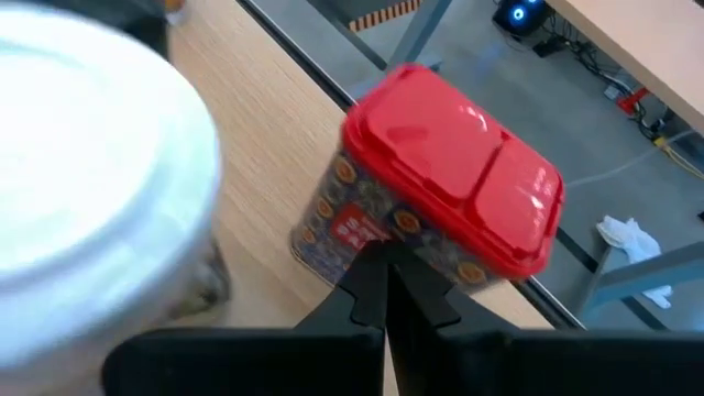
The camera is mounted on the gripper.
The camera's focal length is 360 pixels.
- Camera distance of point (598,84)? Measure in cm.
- Approx. 252.6 centimeters
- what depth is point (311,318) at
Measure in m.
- Approx. 0.061 meters
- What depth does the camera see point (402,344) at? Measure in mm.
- Approx. 81 millimeters
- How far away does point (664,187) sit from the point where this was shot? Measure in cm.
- Approx. 216.1 centimeters
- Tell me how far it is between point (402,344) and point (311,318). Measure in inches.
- Approx. 1.2 inches
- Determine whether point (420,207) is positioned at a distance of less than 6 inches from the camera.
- Yes
